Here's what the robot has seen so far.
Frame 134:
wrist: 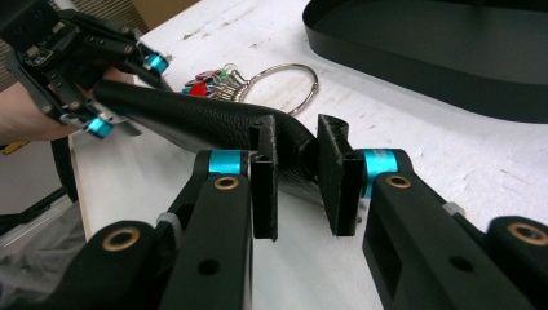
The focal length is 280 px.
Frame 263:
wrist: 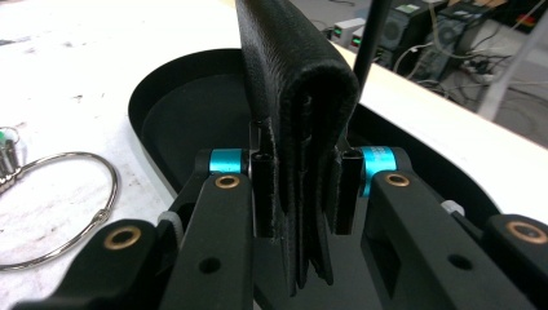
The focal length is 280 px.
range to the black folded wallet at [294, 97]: 7 centimetres
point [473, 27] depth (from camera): 135 centimetres
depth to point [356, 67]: 19 centimetres
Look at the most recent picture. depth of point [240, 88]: 28 centimetres
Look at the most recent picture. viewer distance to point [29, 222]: 18 centimetres
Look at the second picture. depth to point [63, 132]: 23 centimetres
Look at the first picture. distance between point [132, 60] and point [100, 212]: 14 centimetres
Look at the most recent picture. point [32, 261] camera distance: 16 centimetres
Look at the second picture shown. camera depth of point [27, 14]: 39 centimetres
